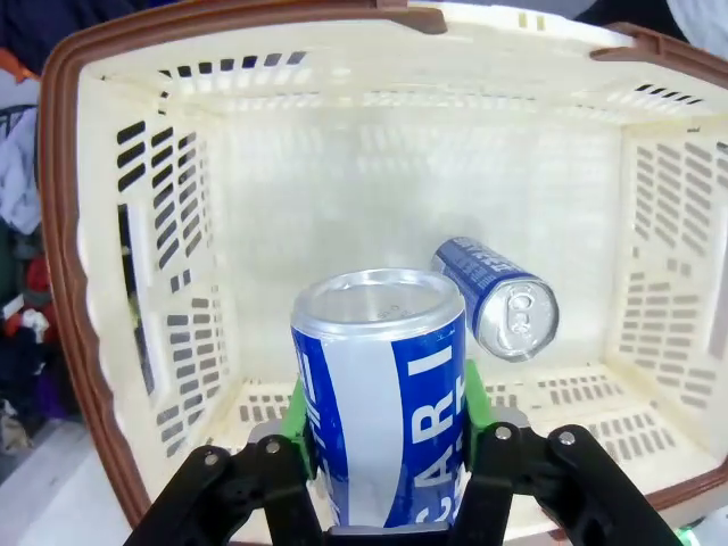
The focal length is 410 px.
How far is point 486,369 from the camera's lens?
1.195 ft

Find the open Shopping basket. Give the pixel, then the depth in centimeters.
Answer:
(101,375), 15.4 centimeters

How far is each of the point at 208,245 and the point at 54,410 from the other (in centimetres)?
129.1

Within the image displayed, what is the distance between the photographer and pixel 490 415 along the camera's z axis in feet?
0.370

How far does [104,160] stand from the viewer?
0.512 ft

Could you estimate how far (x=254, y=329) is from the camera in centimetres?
35.4

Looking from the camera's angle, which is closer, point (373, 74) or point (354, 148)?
point (373, 74)

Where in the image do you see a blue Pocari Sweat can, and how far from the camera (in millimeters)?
(381,393), 103 millimeters

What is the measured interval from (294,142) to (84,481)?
1.555m

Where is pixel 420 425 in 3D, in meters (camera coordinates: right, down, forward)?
(0.015, 0.040, 0.106)

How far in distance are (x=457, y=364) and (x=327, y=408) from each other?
38 millimetres

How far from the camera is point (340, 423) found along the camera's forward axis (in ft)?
0.351

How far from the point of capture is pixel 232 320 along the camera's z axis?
1.124ft

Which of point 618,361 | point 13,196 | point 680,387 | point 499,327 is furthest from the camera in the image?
point 13,196

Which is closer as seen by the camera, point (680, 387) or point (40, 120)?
point (40, 120)

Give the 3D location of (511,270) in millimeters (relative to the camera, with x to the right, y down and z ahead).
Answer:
(83, -5, 225)

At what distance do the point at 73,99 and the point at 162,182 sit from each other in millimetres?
96

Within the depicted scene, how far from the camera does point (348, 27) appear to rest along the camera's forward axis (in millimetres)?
130

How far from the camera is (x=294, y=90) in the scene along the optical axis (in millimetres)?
244
